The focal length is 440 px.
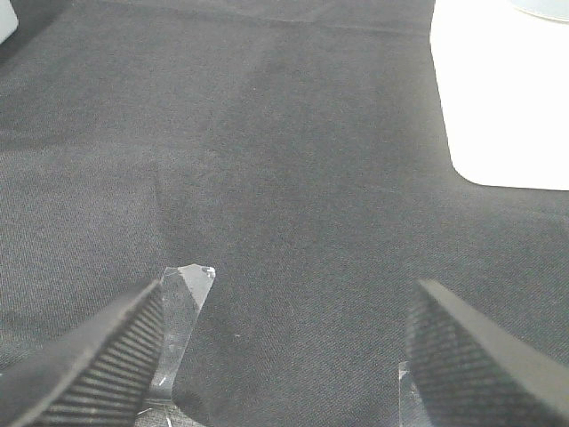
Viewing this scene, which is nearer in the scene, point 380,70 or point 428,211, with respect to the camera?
point 428,211

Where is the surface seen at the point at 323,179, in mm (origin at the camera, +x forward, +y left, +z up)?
(451, -39, 19)

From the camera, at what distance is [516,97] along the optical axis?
37.5cm

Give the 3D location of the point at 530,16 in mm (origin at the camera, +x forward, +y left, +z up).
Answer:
(322, -176, 130)

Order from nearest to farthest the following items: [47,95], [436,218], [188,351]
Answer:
[188,351] → [436,218] → [47,95]

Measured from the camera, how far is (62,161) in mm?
475

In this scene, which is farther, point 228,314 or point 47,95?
point 47,95

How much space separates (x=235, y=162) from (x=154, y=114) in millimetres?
128

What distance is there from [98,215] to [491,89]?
37.6 centimetres

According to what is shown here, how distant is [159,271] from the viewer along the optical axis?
1.260 feet

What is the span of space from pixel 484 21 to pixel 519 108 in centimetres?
7.9

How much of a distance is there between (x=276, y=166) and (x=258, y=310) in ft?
0.529

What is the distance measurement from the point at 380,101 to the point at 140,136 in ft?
0.913

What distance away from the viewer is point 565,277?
375 mm

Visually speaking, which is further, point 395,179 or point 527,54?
point 395,179

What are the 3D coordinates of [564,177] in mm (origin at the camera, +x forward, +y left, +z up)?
(420, -262, 19)

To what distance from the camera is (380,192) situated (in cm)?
43.8

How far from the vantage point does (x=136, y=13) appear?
0.669 metres

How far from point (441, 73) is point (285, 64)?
19.3 cm

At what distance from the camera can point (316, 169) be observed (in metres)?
0.461

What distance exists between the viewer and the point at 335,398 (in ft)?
1.045

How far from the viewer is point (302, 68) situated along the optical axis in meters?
0.573

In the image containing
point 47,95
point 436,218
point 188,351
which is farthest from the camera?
point 47,95
